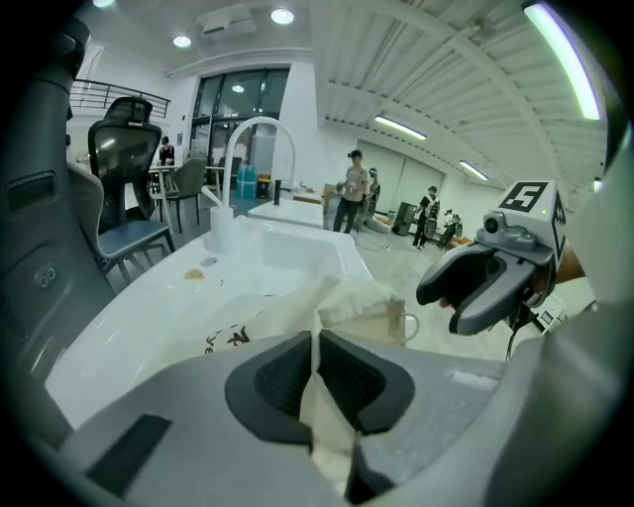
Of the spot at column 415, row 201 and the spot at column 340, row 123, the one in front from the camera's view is the spot at column 340, row 123.
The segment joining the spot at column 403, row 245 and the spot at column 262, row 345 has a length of 409 cm.
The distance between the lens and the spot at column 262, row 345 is 8 cm.
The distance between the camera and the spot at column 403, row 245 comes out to 347 cm.
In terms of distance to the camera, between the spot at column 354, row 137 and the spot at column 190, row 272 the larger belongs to the spot at column 354, row 137.
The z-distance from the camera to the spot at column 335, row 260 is 47 cm.
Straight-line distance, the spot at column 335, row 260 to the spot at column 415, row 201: 529 cm.
